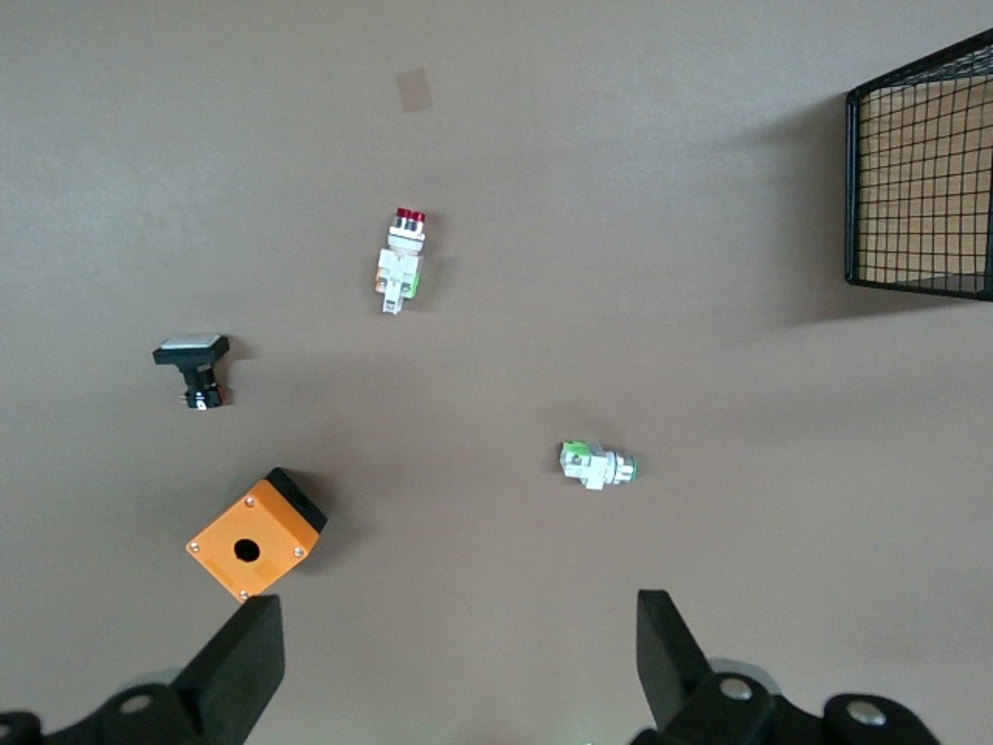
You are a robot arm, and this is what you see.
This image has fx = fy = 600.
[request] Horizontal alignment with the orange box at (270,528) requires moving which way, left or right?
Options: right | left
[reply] left
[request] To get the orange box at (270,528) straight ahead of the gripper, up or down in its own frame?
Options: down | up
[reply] down
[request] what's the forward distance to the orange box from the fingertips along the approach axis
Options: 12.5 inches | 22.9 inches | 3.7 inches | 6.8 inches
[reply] 12.5 inches
